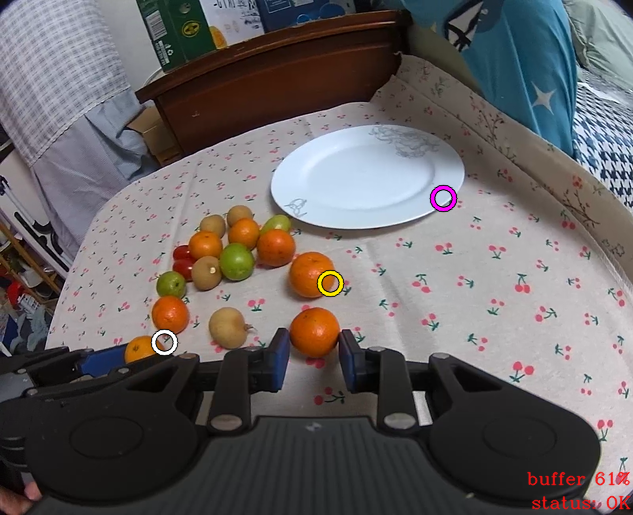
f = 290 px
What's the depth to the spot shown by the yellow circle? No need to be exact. 205 millimetres
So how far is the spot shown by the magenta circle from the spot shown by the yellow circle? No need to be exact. 127 millimetres
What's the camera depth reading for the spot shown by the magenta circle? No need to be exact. 235 millimetres
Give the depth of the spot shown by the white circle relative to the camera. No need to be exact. 221 millimetres
